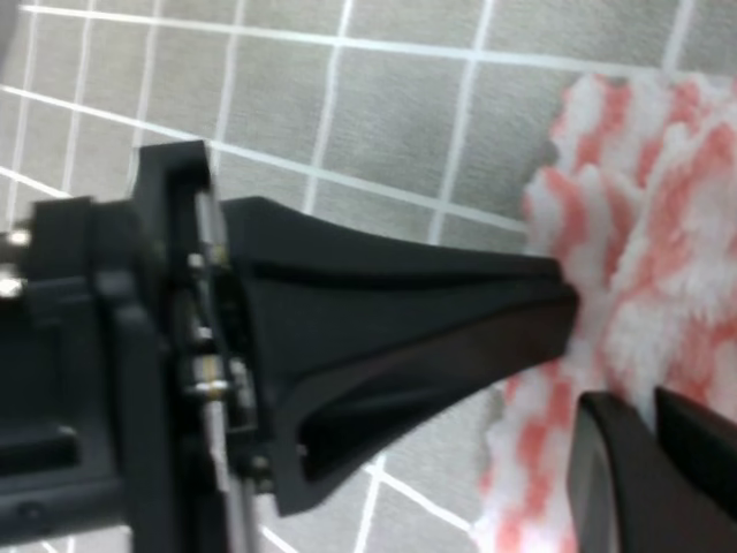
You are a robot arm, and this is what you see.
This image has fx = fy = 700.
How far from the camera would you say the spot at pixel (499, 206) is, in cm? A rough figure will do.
roughly 17 centimeters
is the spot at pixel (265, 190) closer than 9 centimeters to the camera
nope
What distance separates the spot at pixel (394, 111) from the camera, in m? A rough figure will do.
roughly 0.20 meters
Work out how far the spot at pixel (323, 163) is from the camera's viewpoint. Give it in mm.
roughly 213 millimeters
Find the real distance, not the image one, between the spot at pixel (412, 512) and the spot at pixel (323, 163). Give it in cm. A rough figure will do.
roughly 10 centimeters
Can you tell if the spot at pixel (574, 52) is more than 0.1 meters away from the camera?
yep
